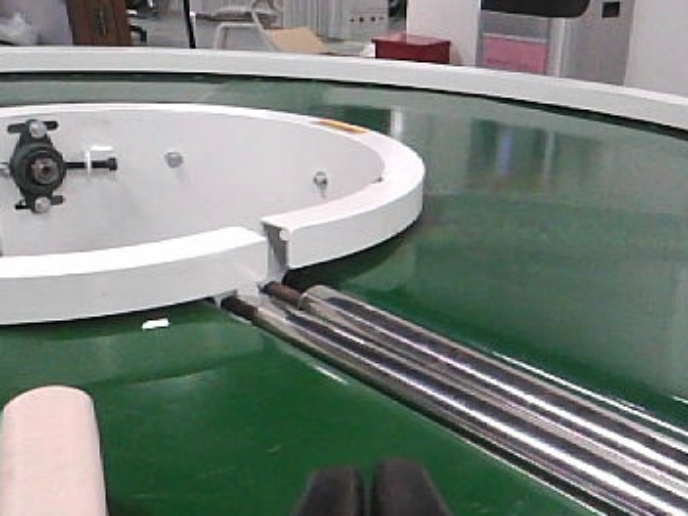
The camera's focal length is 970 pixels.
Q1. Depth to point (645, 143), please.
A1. 124.0 cm

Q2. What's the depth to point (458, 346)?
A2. 62.2 cm

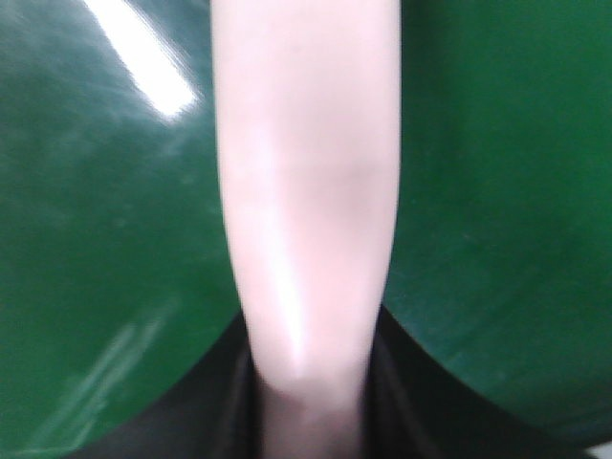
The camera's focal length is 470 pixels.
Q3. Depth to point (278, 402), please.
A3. 9.8 cm

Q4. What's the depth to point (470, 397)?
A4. 7.4 cm

